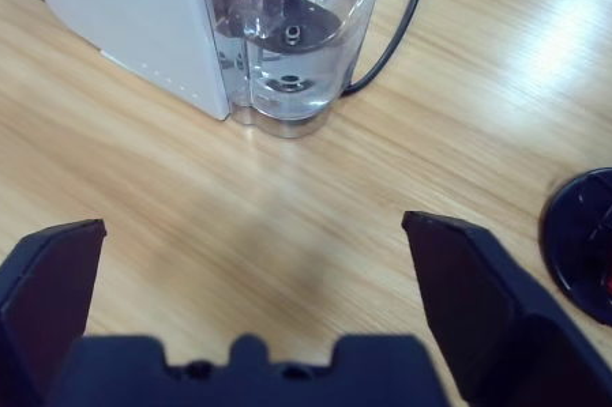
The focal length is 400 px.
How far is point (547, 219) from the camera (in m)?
0.265
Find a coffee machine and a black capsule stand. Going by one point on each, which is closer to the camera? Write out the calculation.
Coffee machine: pixel (233, 0), depth ≈ 19.2 cm
Black capsule stand: pixel (609, 207), depth ≈ 26.0 cm
Compare the depths: 19.2 < 26.0
Answer: coffee machine
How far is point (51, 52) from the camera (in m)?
0.339
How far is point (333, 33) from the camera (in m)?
0.209
